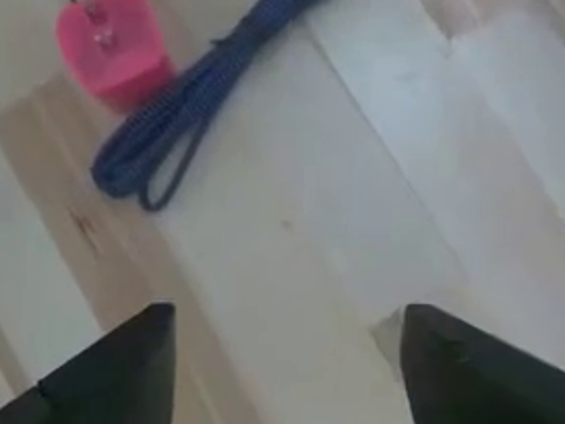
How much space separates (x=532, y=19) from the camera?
0.28m

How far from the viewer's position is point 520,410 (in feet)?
0.24

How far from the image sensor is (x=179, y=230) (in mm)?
267

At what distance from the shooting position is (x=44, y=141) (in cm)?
27.0

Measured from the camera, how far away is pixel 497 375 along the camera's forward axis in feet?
0.27

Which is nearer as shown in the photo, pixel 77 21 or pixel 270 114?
pixel 77 21

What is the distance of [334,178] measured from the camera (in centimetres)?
27.0

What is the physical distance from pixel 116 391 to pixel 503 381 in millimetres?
44

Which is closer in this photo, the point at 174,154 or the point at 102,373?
the point at 102,373

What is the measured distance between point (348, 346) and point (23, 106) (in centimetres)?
16.4

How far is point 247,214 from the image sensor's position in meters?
0.27

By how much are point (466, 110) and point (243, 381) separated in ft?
0.46

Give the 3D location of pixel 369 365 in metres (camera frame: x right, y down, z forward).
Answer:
(0.033, 0.059, 0.263)

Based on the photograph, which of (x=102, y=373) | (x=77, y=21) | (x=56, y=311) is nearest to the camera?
(x=102, y=373)

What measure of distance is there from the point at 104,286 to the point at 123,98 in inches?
2.96

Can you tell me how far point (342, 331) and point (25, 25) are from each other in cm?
18.1

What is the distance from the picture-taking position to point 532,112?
273mm

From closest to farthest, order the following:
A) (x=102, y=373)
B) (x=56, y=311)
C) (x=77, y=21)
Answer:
(x=102, y=373) → (x=77, y=21) → (x=56, y=311)

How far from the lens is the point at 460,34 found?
27.6cm

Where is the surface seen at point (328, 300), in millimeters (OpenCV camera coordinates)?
(17, 35, 265)

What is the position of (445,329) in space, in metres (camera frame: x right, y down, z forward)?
(0.023, 0.017, 0.096)

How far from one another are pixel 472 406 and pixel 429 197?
0.19 meters

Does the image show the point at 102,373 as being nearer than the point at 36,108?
Yes
